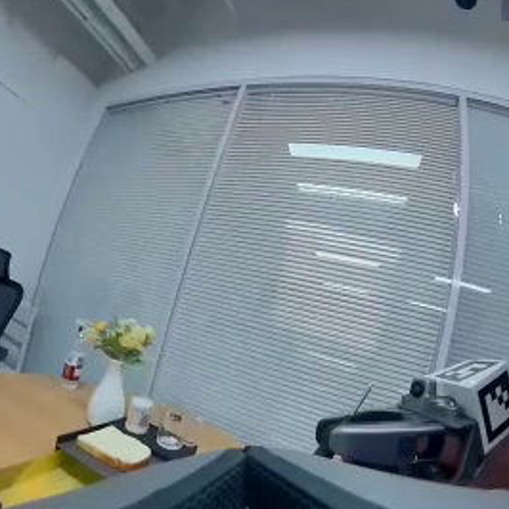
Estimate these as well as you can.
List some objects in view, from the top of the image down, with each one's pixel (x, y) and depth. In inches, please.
- yellow flower bouquet: [123, 341]; 30.4 in
- red and white bottle: [73, 366]; 36.8 in
- white vase: [106, 404]; 28.8 in
- white cup: [138, 418]; 24.9 in
- bread slice: [111, 446]; 20.5 in

